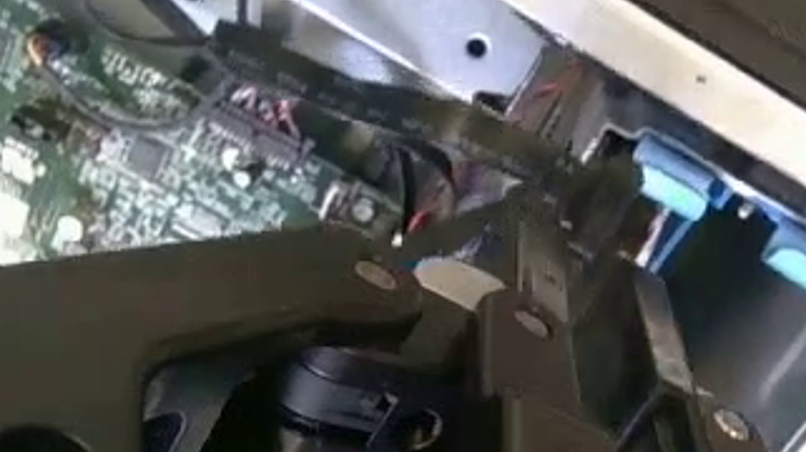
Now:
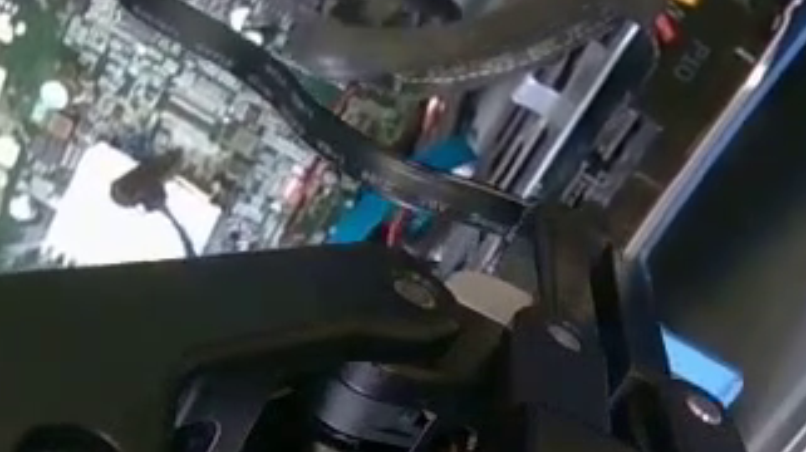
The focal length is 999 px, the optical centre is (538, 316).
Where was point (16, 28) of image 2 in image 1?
[37, 170]
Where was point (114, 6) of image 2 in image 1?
[120, 150]
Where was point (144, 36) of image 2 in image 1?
[147, 174]
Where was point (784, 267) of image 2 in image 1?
hidden
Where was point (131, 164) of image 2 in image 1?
hidden
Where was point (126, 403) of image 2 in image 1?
on the gripper
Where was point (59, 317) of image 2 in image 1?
on the gripper
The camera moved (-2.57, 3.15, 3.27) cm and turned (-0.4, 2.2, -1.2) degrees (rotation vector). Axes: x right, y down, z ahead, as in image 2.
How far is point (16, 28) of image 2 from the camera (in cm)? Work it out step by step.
In image 1: (37, 170)
Lens distortion: small
With the camera's turn undone = (37, 170) rotated by (0.4, -2.2, 1.2) degrees = (-9, 149)
Disparity in y = 149 - 28 = 121 px
Pixels from centre = 149 - 316 = -167 px
Depth = (focal length * move down - pixels from centre * move ahead) / disparity = (999 * 3.15 - (-167) * 3.27) / 121 = (3146.85 - (-546.09)) / 121 = 3692.94 / 121 = 30.5 cm
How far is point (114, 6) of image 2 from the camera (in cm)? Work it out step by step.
In image 1: (120, 150)
Lens distortion: small
With the camera's turn undone = (120, 150) rotated by (0.4, -2.2, 1.2) degrees = (77, 131)
Disparity in y = 131 - 6 = 125 px
Pixels from centre = 131 - 316 = -185 px
Depth = (focal length * move down - pixels from centre * move ahead) / disparity = (999 * 3.15 - (-185) * 3.27) / 125 = (3146.85 - (-604.95)) / 125 = 3751.8 / 125 = 30.0 cm
